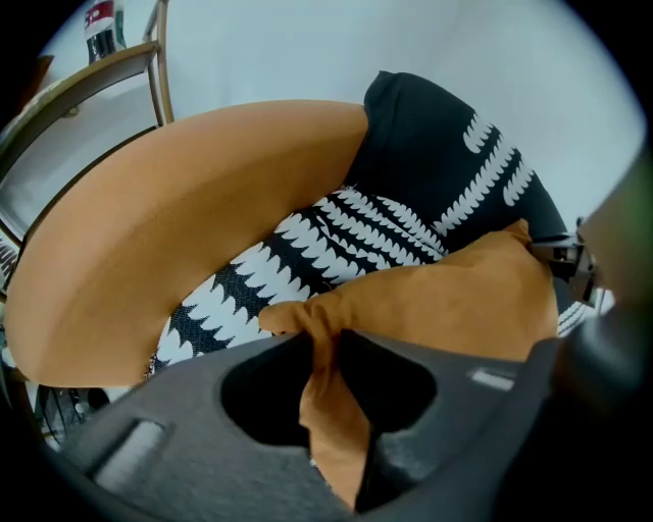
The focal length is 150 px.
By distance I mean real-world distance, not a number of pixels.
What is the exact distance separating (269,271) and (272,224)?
0.07 metres

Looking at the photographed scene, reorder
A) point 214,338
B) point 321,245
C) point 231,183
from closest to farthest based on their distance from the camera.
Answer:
point 231,183 < point 214,338 < point 321,245

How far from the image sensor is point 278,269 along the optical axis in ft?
0.53

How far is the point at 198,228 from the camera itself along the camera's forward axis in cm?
10.2

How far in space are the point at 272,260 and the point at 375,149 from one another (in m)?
0.29

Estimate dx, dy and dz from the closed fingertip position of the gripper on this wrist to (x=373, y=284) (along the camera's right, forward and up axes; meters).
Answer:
(0.031, 0.009, 0.033)

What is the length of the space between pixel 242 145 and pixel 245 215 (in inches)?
2.57

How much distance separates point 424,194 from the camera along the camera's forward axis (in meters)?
0.28

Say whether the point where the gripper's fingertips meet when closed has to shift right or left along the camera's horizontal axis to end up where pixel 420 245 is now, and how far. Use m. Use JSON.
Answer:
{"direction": "right", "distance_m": 0.194}

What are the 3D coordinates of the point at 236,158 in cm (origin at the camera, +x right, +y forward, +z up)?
(-7.1, 9.9, 8.0)

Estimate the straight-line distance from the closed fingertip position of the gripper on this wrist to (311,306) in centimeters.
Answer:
2.7

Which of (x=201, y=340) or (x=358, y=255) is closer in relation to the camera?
(x=201, y=340)

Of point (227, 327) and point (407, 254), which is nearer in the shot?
point (227, 327)

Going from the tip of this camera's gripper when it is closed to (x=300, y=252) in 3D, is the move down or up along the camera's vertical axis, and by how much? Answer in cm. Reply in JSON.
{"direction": "up", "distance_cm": 6.2}

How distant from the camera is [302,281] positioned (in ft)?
0.55

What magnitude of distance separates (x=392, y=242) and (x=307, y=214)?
0.584 feet

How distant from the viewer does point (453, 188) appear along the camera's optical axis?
243 mm

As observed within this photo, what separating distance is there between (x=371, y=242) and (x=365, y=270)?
0.09 meters

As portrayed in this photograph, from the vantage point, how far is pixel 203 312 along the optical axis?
0.13 metres

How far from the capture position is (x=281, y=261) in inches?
6.55

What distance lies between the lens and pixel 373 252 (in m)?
0.26

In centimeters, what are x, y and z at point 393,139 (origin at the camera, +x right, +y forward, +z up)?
(13.6, 24.8, 24.3)

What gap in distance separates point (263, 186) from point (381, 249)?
8.63 inches

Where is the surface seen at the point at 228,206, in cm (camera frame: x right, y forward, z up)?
(-8.5, 11.6, 4.6)

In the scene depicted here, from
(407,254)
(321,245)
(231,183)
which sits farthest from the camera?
(407,254)

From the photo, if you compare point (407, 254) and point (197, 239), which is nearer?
point (197, 239)

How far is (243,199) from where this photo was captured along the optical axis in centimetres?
12.6
